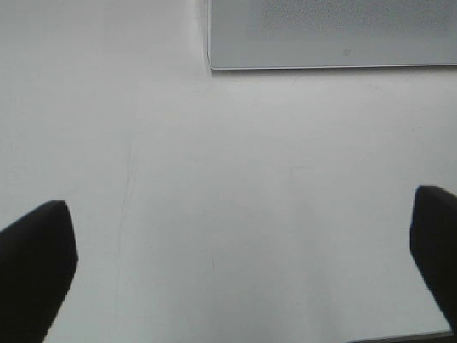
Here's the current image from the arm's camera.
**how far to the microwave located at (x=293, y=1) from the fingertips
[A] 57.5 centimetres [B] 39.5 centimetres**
B

